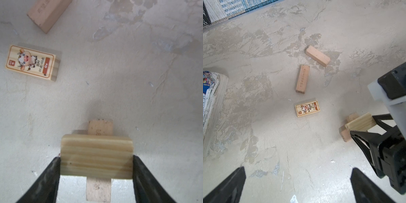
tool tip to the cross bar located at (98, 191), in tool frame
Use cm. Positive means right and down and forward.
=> +0.4, +3.7, +0.1
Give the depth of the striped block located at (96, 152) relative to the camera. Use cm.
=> 9.4
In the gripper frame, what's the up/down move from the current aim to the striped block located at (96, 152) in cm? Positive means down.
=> -0.9
